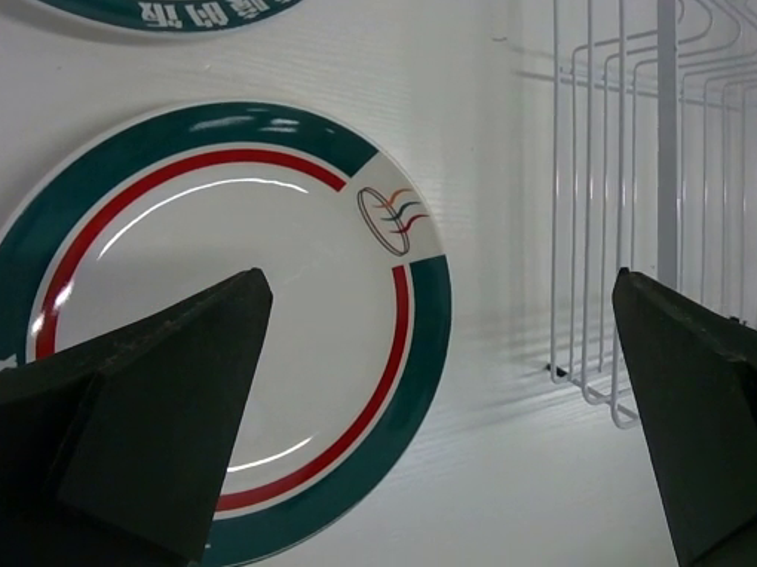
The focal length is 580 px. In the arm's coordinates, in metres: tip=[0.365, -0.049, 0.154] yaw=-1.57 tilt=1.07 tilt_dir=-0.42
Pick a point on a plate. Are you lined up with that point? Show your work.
Plate: pixel (196, 195)
Where the gripper would land if lowered straight down: (260, 268)
Gap right in the image: about -0.029 m
Gap up in the image: about 0.032 m
Image right, in the arm's axes = (cos(yaw), sin(yaw)) = (cos(-1.57), sin(-1.57)) = (0.001, -1.000)
Image up, in the arm's axes = (-sin(yaw), cos(yaw)) = (1.000, 0.001)
Move = gap right * image right + gap up * image up = -0.029 * (0.001, -1.000) + 0.032 * (1.000, 0.001) = (0.032, 0.029) m
Goal = tip + move = (0.365, -0.049) + (0.032, 0.029) = (0.397, -0.020) m
Distance to move = sqrt(0.032^2 + 0.029^2) = 0.043 m
Lined up (within 0.02 m)? 0.043 >= 0.02, so no
